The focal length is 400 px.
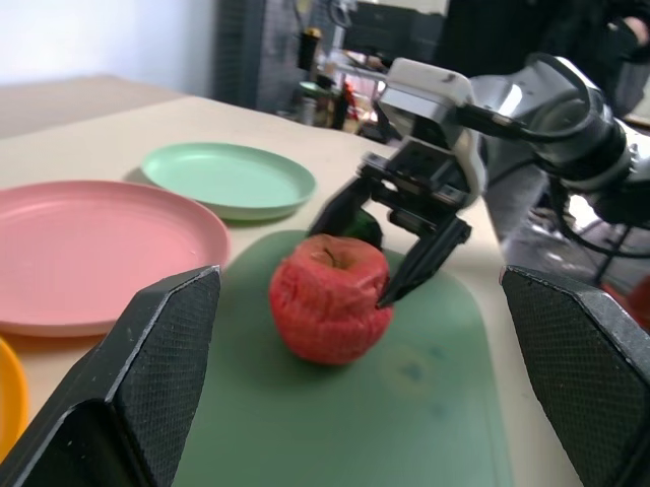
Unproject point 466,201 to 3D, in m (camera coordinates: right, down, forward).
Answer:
(0.091, -0.028, 0.258)

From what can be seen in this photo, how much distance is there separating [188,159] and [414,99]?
358 mm

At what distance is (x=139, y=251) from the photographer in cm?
31.1

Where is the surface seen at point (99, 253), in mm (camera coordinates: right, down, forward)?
(-171, 6, 300)

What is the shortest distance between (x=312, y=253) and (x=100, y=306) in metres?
0.14

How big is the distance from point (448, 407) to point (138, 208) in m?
0.30

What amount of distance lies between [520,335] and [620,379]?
30mm

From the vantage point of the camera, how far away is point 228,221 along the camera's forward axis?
39.0 centimetres

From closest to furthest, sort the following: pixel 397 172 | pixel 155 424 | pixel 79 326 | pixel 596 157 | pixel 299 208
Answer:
pixel 155 424 → pixel 79 326 → pixel 397 172 → pixel 596 157 → pixel 299 208

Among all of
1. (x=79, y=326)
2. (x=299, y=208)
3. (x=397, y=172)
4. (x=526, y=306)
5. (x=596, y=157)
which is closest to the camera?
(x=526, y=306)

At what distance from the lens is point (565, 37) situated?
893 millimetres

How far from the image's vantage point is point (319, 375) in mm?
240

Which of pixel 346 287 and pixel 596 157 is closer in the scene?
pixel 346 287

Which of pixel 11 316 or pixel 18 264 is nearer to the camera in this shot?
pixel 11 316

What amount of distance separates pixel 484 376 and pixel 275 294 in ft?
0.51

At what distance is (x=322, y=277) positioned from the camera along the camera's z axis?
0.727 feet

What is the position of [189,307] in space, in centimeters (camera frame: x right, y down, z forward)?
(-2.7, 1.3, 8.0)

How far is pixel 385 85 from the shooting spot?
224 mm

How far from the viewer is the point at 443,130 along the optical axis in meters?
0.22

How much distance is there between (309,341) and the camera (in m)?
0.23

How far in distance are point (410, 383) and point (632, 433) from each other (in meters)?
0.20

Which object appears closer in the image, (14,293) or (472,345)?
(14,293)

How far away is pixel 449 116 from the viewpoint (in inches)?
8.35
